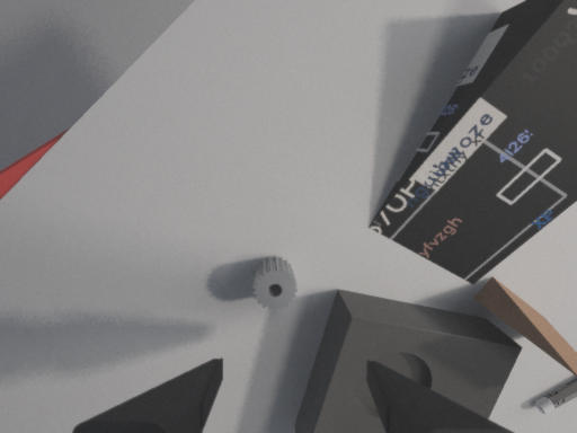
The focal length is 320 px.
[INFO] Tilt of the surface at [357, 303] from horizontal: 90 deg
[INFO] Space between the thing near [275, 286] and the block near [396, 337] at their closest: 2.8 cm
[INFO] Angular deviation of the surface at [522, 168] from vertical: 70 deg
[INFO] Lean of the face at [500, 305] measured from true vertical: 0 deg
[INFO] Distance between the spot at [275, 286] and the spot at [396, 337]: 6.8 cm
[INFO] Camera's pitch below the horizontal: 75 deg
